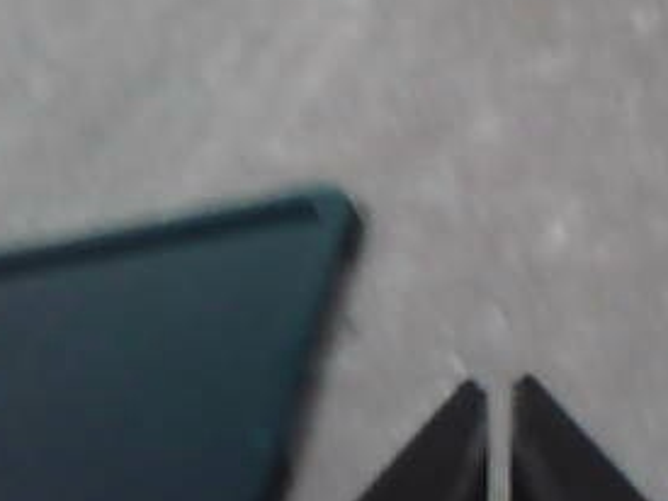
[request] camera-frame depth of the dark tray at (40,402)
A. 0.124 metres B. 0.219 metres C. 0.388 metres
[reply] C. 0.388 metres
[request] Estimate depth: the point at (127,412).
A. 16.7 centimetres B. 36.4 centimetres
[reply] B. 36.4 centimetres
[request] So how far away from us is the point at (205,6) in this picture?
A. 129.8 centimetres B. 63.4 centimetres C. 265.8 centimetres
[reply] B. 63.4 centimetres
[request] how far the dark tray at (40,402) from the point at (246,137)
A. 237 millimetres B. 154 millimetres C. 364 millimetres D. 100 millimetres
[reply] B. 154 millimetres
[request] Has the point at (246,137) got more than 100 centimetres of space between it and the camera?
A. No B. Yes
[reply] A. No
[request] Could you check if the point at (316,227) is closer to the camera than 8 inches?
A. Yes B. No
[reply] B. No
